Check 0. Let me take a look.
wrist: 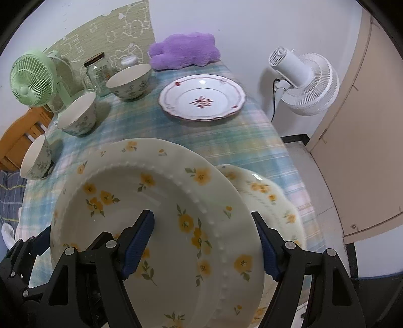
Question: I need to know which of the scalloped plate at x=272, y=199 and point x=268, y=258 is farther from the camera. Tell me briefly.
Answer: The scalloped plate at x=272, y=199 is more distant.

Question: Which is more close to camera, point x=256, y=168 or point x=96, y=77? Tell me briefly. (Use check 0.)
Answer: Point x=256, y=168 is nearer.

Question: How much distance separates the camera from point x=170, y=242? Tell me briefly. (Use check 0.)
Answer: The camera is 112 mm from point x=170, y=242.

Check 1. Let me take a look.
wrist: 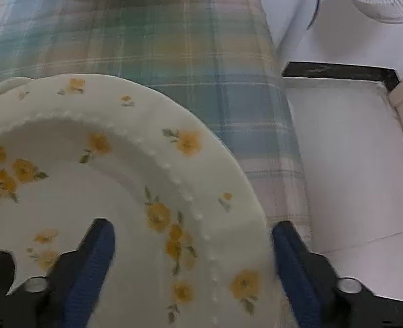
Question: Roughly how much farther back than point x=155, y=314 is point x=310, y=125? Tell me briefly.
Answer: Looks like 883 mm.

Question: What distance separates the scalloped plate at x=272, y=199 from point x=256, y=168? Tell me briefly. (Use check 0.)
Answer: About 67 mm.

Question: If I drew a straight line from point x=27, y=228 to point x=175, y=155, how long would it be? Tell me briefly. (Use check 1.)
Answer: About 97 mm.

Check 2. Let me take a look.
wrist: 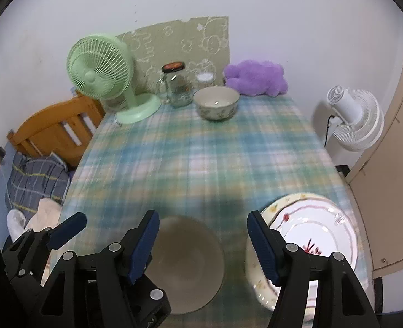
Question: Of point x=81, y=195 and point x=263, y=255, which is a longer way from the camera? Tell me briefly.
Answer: Point x=81, y=195 is the more distant one.

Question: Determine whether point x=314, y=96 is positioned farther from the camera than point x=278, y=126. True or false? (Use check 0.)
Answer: false

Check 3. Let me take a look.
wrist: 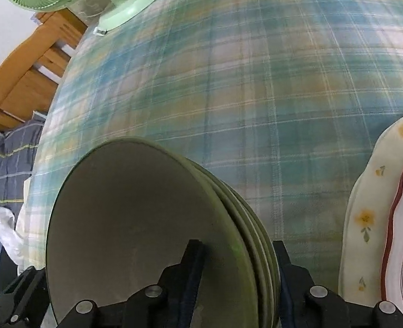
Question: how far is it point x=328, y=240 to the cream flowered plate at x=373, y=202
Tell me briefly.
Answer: It comes to 51 mm.

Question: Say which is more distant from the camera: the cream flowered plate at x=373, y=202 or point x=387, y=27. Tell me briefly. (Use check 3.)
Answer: My answer is point x=387, y=27.

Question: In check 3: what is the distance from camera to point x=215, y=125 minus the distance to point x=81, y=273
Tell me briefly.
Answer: Around 82 mm, I think.

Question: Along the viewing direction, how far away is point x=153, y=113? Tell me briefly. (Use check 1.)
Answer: Somewhere near 130 mm.

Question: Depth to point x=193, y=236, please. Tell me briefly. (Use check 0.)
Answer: Roughly 105 mm from the viewpoint.

